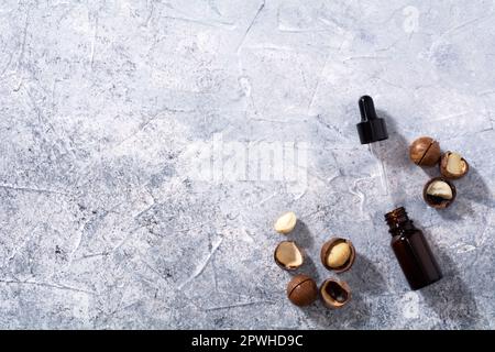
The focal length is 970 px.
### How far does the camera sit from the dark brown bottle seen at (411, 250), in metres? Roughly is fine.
0.69 m.

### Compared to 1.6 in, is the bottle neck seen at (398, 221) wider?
No.

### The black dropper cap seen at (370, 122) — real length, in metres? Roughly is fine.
0.03 m.

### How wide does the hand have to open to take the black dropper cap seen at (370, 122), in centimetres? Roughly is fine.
2 cm.

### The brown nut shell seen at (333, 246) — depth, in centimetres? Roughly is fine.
70 cm.

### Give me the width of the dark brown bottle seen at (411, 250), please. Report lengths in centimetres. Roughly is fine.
2 cm.

